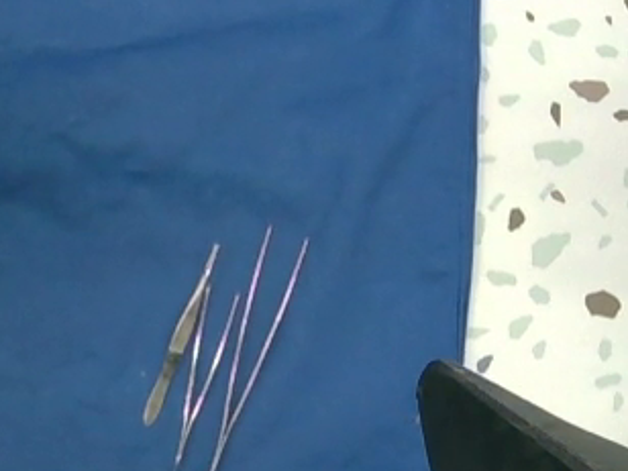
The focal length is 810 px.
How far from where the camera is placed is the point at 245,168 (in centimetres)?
42.1

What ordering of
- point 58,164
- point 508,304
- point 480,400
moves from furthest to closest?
1. point 508,304
2. point 58,164
3. point 480,400

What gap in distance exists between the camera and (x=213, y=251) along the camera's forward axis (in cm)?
41.8

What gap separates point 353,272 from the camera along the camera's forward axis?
42.6 cm

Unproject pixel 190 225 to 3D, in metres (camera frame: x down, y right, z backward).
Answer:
(-0.005, -0.065, -0.417)

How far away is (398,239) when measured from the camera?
16.91 inches

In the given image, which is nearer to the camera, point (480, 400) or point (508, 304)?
point (480, 400)

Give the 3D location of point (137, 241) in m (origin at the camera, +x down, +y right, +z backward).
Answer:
(0.003, -0.092, -0.413)

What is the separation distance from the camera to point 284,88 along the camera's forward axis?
425mm

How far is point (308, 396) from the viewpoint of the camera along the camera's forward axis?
418 mm

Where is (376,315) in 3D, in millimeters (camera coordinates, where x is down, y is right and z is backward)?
(42, 32, -426)

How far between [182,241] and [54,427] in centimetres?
11.9

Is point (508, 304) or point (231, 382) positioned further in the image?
point (508, 304)

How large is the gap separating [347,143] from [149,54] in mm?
113

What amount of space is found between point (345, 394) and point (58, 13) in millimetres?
250

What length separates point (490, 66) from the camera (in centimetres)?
44.8

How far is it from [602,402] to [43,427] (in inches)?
11.68

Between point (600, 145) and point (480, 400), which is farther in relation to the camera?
point (600, 145)

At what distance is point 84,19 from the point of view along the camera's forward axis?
0.414 metres

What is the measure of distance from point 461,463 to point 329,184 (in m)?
0.304

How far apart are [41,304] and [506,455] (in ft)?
1.110

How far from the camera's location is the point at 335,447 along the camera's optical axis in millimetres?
417

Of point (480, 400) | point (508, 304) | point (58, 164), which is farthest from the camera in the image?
point (508, 304)
